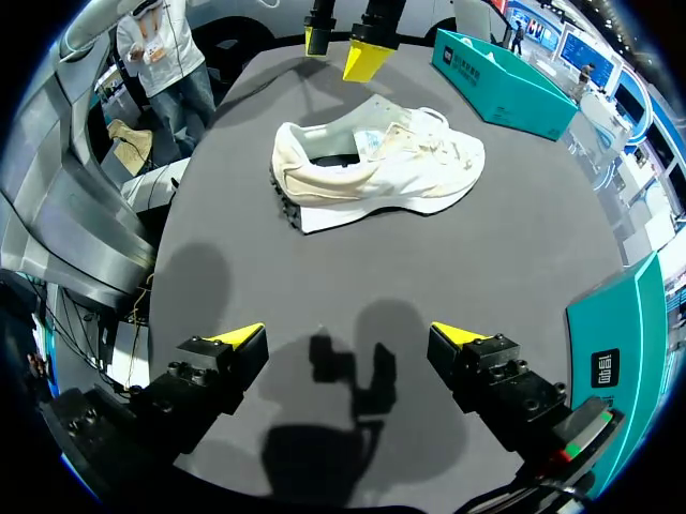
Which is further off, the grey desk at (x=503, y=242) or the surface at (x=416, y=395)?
the grey desk at (x=503, y=242)
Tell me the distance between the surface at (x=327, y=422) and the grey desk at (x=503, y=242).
around 310mm
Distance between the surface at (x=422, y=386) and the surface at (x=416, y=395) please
around 12mm
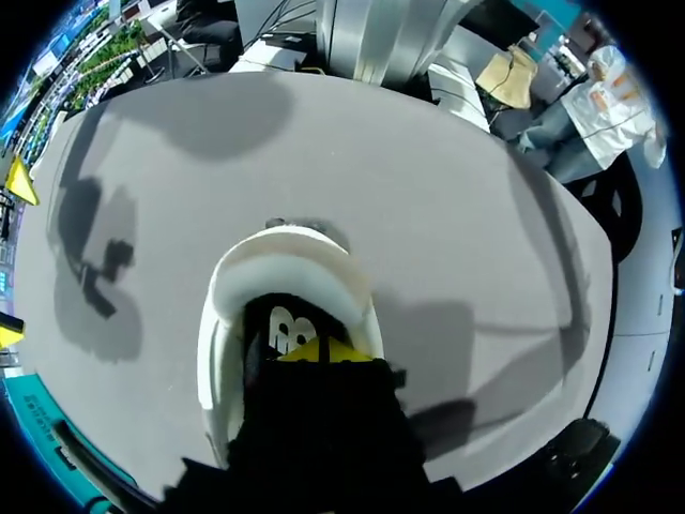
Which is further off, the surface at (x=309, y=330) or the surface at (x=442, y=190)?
the surface at (x=442, y=190)
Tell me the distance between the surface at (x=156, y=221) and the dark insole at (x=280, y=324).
around 163mm
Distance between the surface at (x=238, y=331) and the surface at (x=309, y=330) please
around 42mm
